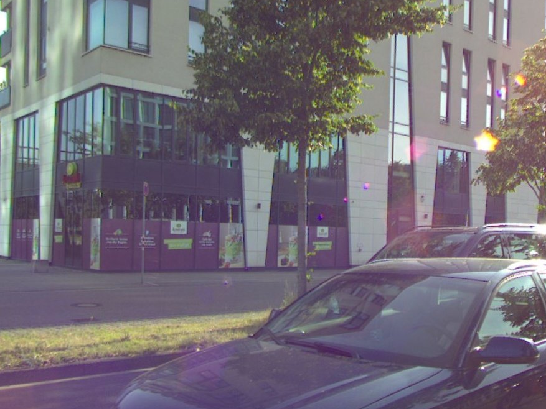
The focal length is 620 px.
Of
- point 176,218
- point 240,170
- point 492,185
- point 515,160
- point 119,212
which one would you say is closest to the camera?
point 515,160

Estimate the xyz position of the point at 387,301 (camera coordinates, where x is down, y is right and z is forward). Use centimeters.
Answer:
(70, 86, 464)

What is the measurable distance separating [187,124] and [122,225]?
13.0 metres

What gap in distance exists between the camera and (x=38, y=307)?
45.5 ft

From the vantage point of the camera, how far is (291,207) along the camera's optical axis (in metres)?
28.8

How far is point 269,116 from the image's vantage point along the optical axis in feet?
35.0

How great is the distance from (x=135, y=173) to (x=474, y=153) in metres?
22.8

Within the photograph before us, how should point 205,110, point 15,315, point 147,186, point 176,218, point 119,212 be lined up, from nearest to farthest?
1. point 205,110
2. point 15,315
3. point 147,186
4. point 119,212
5. point 176,218

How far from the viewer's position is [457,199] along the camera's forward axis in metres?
37.3

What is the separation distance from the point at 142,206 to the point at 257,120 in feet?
32.8

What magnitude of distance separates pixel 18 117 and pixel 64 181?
7.45 m

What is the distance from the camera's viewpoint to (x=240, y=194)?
87.9 ft

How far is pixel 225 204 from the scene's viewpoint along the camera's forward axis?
26.4m

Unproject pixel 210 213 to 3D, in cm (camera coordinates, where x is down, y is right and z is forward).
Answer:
(38, -263, 2588)

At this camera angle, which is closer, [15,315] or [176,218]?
[15,315]

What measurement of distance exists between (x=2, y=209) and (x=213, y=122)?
80.3 ft

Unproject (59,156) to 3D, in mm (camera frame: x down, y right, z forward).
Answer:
(-1946, -9133, 26437)

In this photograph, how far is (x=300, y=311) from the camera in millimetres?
4227

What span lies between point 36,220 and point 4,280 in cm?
963

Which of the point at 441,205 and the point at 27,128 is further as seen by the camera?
the point at 441,205

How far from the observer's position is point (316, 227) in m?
29.8

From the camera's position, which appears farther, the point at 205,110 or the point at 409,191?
the point at 409,191

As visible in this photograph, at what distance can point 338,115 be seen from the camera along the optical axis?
34.6ft
